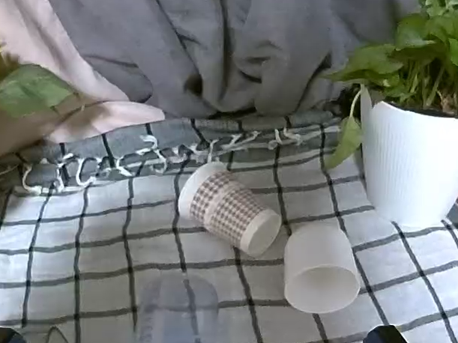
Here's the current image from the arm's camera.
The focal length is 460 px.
**Question:** If a robot correctly reported which side of the white cup at pixel 320,268 the white potted plant at pixel 423,140 is on, what did it report, left or right?
**Answer:** Right.

**Question:** Seen from the camera, does reaching the patterned paper cup at pixel 229,207 from its left put the hand between the white cup at pixel 320,268 and the patterned paper cup at pixel 229,207?
**Answer:** No.

**Question:** If a hook dragged the white potted plant at pixel 423,140 horizontally until it lined up with the picture's centre, would it move left or right?
**Answer:** Left.

